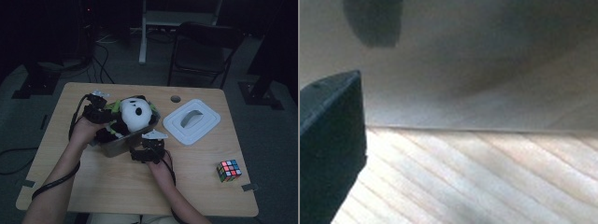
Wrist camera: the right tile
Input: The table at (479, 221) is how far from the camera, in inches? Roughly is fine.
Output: roughly 5 inches
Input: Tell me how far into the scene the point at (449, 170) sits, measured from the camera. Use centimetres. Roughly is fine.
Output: roughly 14 centimetres
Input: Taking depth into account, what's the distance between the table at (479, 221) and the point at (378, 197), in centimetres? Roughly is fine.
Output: roughly 4 centimetres
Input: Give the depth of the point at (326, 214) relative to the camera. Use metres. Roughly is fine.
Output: roughly 0.08 metres
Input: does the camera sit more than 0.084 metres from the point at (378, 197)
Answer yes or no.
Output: yes
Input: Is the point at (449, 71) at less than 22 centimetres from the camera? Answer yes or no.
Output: yes
